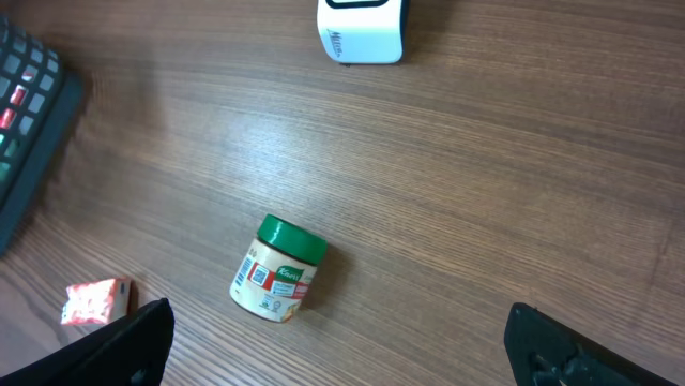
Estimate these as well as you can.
Is the green lid leftward or rightward of the gripper?
A: left
B: right
A
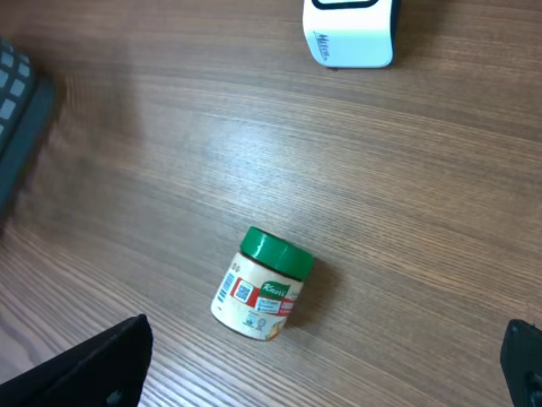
Is the green lid leftward or rightward of the gripper?
A: right
B: left
B
